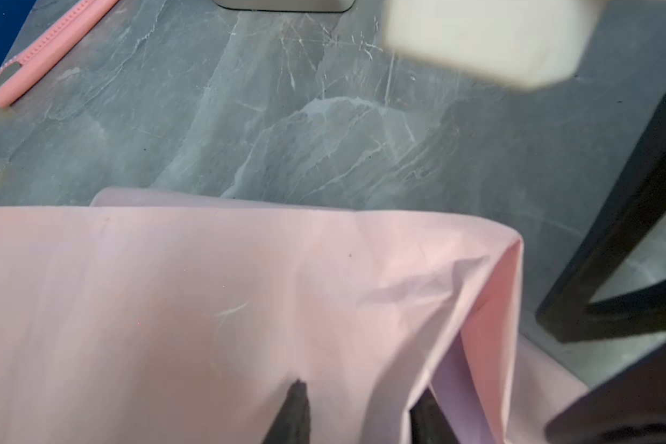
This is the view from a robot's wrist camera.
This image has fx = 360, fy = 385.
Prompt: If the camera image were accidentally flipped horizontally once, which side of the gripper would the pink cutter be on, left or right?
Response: right

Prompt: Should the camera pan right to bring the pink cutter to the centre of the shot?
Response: no

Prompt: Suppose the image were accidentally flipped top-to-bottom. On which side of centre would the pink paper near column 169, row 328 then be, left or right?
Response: left

